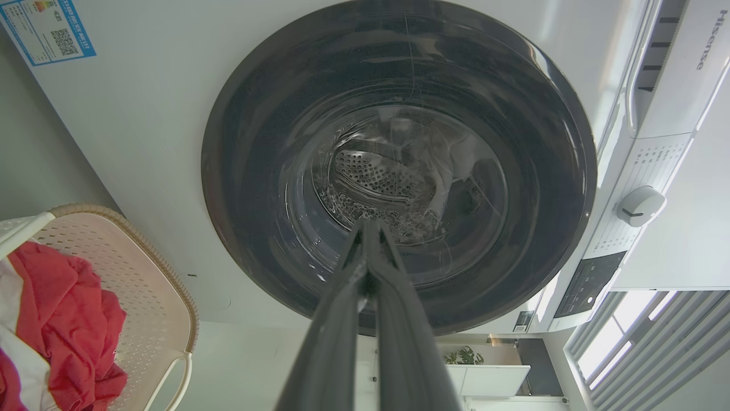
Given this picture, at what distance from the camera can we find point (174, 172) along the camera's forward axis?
1.368 feet

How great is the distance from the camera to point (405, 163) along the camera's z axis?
40.9 cm

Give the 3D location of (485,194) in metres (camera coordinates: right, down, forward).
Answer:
(0.168, -0.035, 0.388)

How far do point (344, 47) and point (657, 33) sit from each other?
1.047 feet

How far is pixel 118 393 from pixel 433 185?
54.1 centimetres

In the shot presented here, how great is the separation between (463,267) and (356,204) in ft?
0.661

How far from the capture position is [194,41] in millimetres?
314

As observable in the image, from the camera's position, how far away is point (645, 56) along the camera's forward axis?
0.272m

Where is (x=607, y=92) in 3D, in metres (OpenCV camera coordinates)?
(0.268, -0.141, 0.297)

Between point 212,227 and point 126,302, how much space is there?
18.3 cm

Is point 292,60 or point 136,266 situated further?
point 136,266

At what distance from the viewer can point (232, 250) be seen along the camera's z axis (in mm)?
448

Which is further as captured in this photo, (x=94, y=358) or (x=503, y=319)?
(x=503, y=319)

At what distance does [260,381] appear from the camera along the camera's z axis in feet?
3.290

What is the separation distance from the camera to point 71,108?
0.379 metres

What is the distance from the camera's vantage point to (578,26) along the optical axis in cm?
26.4

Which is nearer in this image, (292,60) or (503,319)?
(292,60)

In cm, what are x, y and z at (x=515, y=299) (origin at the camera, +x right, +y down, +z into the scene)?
(23.2, 12.4, 42.9)

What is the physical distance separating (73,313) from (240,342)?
604 millimetres

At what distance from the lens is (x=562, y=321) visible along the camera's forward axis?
1.706 ft

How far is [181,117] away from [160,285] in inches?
10.63
